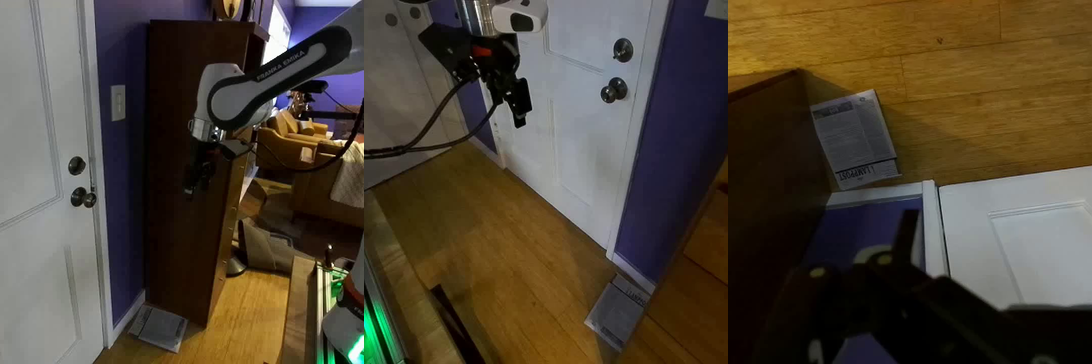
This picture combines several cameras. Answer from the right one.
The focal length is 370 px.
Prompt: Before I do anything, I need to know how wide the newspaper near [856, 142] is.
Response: 20.6 cm

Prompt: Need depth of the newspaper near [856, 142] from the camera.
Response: 113.2 cm

